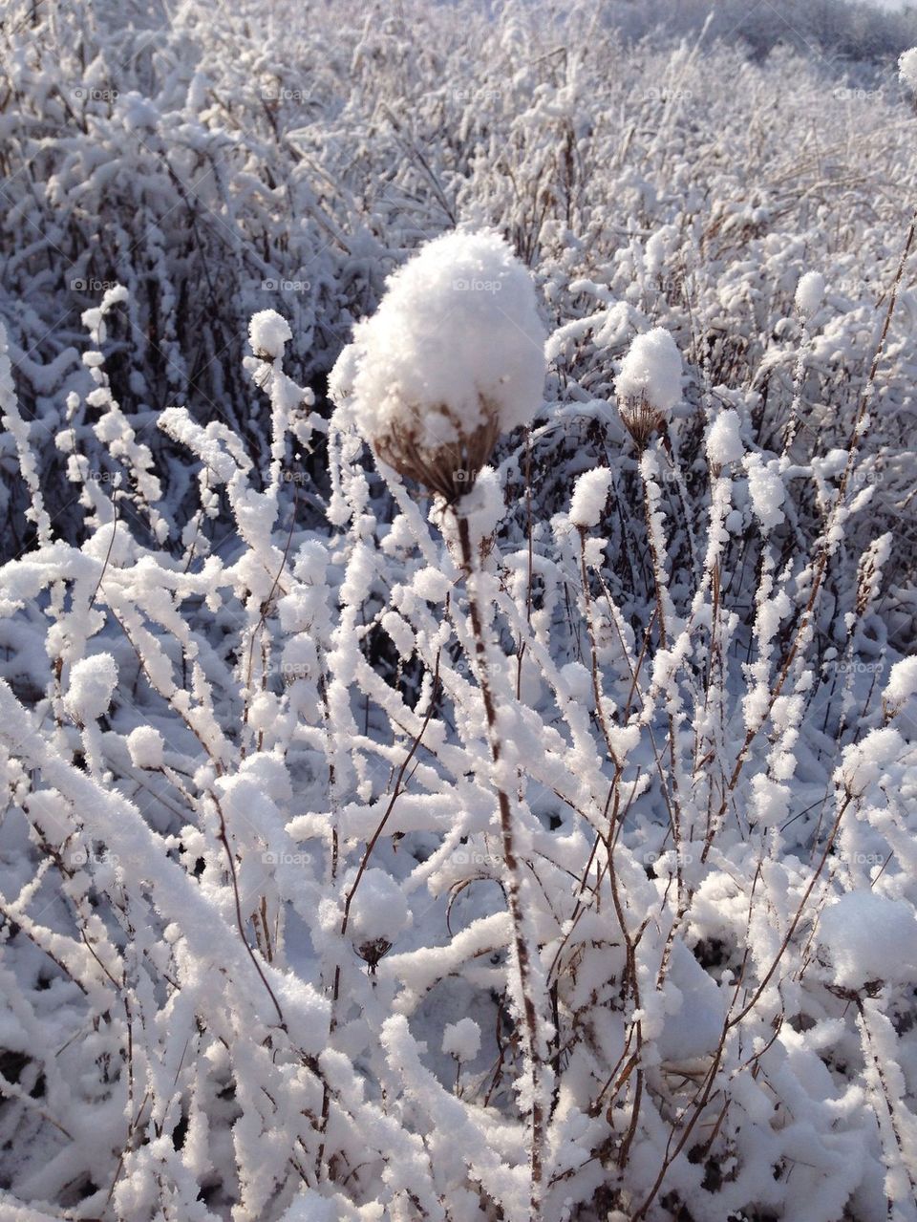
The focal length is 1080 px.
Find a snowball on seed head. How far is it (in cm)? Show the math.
Position in the image: (447, 360)
Opposite edges: (406, 473), (491, 233)
Apparent size = √((491 - 406)² + (473 - 233)²) = 255 px
True size ≈ 7.0 cm
Distance from the camera = focal length × true size / apparent size = 1080 × 7.0 / 255 = 29.6 cm
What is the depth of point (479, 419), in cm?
29.3
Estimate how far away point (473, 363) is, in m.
0.290
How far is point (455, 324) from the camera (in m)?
0.292
